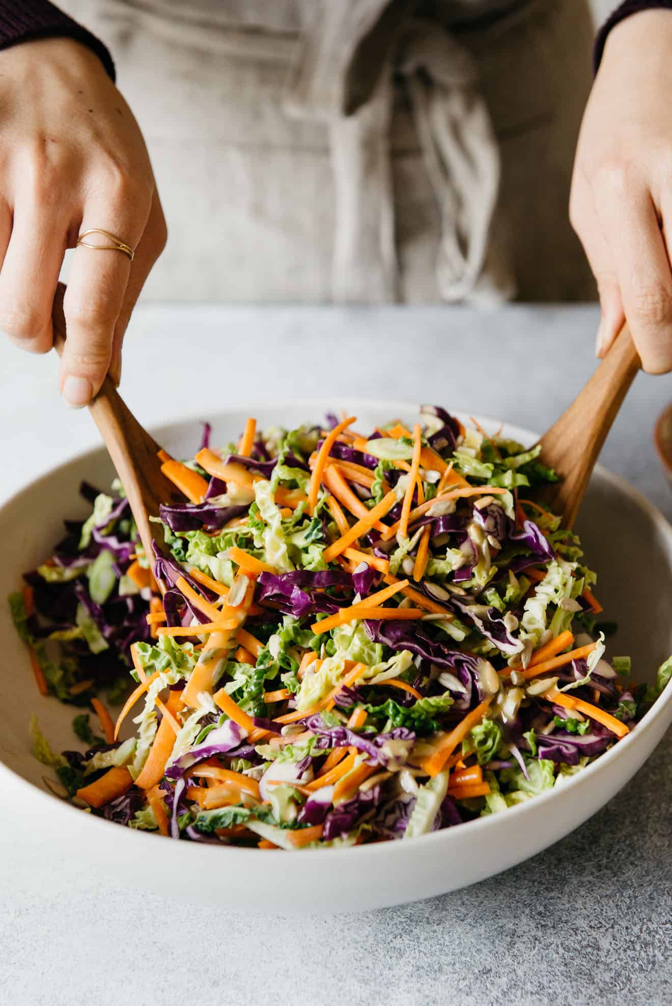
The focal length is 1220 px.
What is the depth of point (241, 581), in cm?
49.7
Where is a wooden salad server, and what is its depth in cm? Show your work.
Location: (126, 449)
Edges: (57, 288), (162, 543)
Apparent size = sqrt((162 - 57)^2 + (543 - 288)^2) = 276 px
True size: about 12.5 cm
Distance from the camera = focal length * true size / apparent size = 1220 * 12.5 / 276 = 55.3 cm
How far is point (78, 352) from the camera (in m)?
0.52
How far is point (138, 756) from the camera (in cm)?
49.7
